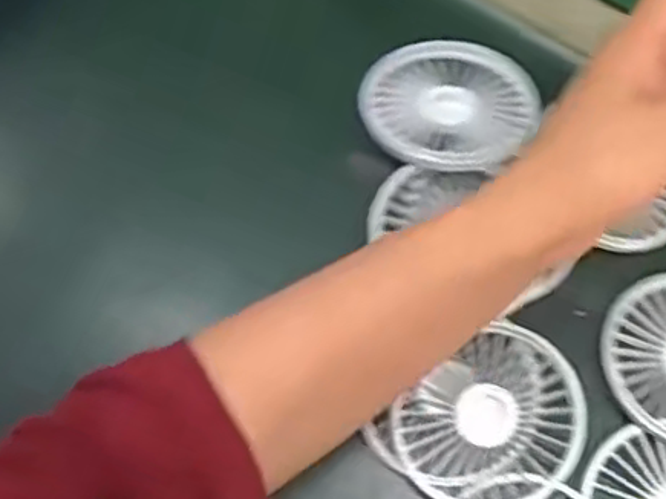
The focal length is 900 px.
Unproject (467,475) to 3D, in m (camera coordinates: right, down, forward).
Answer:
(0.063, 0.105, 0.415)

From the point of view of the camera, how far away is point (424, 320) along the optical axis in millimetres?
349

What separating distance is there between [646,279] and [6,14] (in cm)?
38.3

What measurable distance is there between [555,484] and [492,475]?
2.9 centimetres

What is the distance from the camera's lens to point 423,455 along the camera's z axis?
1.377 feet

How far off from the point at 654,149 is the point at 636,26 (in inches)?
2.15

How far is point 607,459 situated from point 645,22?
0.205m

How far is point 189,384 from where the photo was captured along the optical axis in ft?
1.163

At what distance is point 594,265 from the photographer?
1.484 ft

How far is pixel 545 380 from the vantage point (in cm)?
42.6

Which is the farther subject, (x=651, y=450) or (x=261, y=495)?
(x=651, y=450)

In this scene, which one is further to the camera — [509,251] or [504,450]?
[504,450]

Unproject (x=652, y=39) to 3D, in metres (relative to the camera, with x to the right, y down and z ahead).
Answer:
(0.128, -0.084, 0.346)

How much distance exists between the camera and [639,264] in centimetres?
45.1

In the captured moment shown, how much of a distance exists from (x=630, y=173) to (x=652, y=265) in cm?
13.3

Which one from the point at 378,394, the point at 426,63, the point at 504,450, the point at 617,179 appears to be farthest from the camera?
the point at 426,63

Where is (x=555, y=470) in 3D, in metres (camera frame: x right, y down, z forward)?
(0.101, 0.101, 0.404)

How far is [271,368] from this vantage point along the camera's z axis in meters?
0.351

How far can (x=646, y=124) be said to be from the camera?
1.081 ft

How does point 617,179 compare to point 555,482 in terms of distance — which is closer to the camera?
point 617,179

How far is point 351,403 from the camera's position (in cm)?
36.8

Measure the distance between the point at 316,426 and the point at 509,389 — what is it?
0.108m

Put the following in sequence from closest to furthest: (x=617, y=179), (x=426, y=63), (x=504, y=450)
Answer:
(x=617, y=179), (x=504, y=450), (x=426, y=63)
